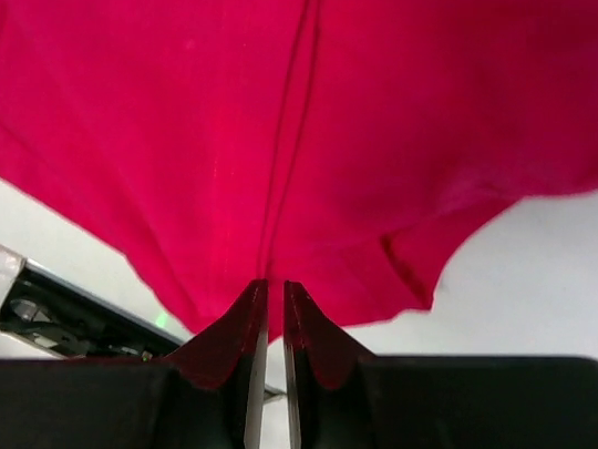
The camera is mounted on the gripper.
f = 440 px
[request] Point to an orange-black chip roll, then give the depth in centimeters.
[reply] Not in the image
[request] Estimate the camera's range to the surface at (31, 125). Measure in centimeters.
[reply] 16.7 centimetres
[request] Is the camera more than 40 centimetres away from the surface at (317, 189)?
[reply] No
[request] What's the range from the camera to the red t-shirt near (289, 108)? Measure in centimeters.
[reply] 14.7 centimetres
